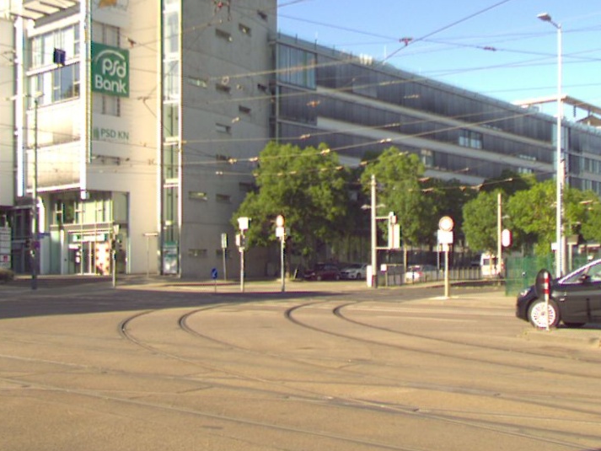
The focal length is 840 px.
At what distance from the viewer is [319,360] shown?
44.7 feet

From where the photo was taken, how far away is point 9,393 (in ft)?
34.0

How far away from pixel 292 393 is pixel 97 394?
2.39 metres

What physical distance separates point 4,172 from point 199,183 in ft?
66.3

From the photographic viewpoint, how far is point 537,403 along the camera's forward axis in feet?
30.7

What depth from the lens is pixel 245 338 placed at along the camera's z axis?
17.7 metres

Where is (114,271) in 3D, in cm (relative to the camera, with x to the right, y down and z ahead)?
(-1615, 381, 7203)

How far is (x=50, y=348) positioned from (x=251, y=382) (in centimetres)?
635

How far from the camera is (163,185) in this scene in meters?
64.9

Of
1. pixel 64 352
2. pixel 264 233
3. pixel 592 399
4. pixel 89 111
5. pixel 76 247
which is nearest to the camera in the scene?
pixel 592 399

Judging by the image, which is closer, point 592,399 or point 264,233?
point 592,399

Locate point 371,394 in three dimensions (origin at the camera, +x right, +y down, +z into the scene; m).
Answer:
(0.84, 1.97, 10.07)

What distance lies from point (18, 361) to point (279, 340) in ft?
17.8

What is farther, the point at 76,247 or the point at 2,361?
the point at 76,247

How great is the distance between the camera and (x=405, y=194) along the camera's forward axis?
198 feet

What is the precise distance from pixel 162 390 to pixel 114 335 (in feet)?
29.4

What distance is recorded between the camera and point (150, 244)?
67.4 m

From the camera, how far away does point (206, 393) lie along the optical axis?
1036cm

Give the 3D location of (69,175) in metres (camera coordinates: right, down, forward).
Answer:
(-17.97, -3.79, 64.69)

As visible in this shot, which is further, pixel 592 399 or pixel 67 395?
pixel 67 395

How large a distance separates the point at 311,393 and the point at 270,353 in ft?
15.1

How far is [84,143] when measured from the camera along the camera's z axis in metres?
62.9

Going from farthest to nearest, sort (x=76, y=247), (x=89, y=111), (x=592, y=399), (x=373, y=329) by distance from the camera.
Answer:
(x=76, y=247), (x=89, y=111), (x=373, y=329), (x=592, y=399)
